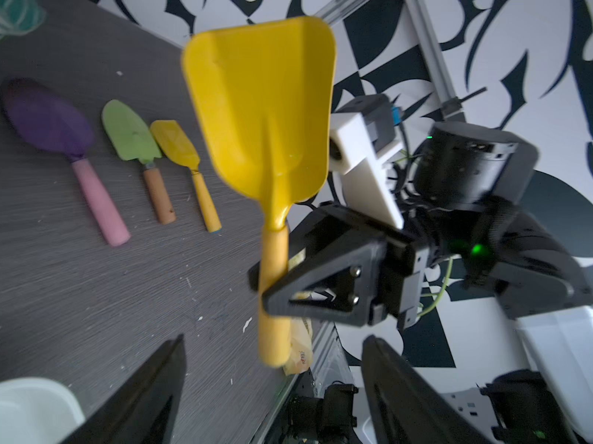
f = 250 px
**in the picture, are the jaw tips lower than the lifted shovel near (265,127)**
Yes.

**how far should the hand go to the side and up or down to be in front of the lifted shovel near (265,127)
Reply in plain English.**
Move the gripper 0.1 cm left and 6.8 cm up.

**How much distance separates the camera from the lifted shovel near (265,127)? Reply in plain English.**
Its depth is about 13.3 cm.

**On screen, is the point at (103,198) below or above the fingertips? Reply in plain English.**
The point at (103,198) appears above the fingertips in the picture.

